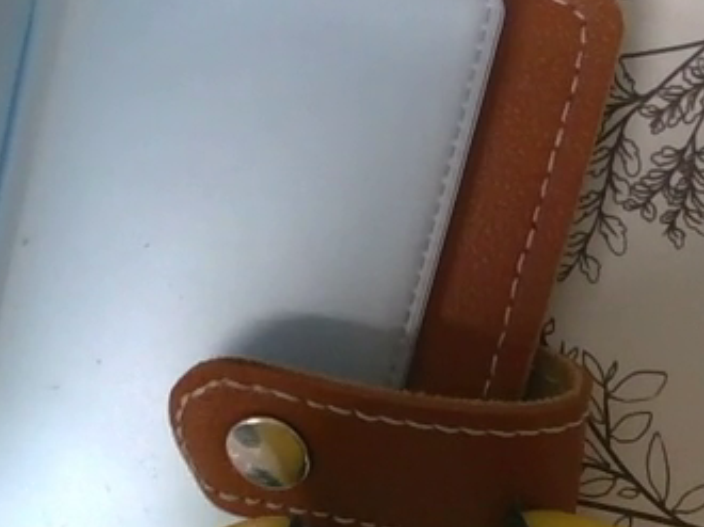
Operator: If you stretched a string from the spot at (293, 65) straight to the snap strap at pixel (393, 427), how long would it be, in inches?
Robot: about 1.6 in
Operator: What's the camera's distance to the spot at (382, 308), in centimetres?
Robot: about 9.2 cm
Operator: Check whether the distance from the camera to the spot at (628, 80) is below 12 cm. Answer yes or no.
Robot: yes
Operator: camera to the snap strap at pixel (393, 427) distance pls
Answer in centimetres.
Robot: about 8.8 cm
